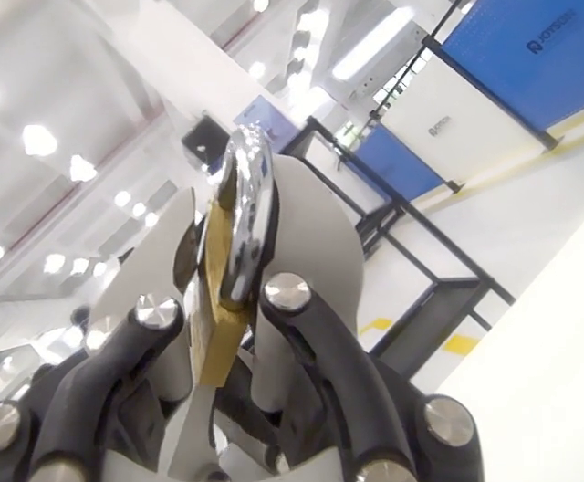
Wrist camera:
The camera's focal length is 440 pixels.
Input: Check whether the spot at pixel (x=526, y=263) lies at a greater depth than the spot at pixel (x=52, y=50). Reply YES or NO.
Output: NO
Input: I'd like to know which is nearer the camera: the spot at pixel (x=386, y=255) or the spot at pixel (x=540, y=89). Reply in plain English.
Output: Between the spot at pixel (x=540, y=89) and the spot at pixel (x=386, y=255), the nearer to the camera turns out to be the spot at pixel (x=540, y=89).
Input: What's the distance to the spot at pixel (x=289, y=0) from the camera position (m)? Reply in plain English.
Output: The spot at pixel (x=289, y=0) appears at a camera distance of 4.41 m.
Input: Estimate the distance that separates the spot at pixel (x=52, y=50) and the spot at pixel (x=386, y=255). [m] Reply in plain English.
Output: The distance separating the spot at pixel (x=52, y=50) and the spot at pixel (x=386, y=255) is roughly 3.51 m.
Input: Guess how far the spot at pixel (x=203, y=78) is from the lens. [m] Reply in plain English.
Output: As far as I can tell, the spot at pixel (x=203, y=78) is 2.41 m from the camera.
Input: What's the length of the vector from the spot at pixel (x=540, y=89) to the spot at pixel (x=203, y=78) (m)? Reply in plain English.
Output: The estimated distance from the spot at pixel (x=203, y=78) to the spot at pixel (x=540, y=89) is 2.07 m.
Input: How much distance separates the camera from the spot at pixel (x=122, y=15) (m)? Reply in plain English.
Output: The camera is separated from the spot at pixel (x=122, y=15) by 2.32 m.
